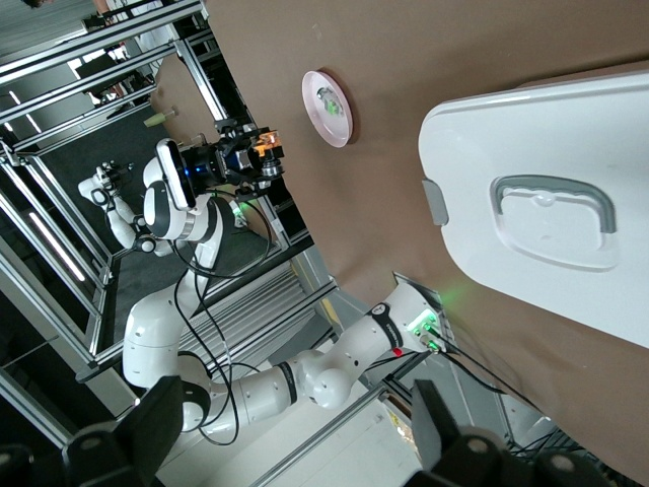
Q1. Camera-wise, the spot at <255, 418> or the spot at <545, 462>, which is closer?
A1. the spot at <545, 462>

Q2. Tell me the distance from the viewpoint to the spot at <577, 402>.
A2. 73.2 centimeters

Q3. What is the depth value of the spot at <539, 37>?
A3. 43.8 centimeters

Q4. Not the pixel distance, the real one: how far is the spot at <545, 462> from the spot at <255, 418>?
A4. 90.9 centimeters

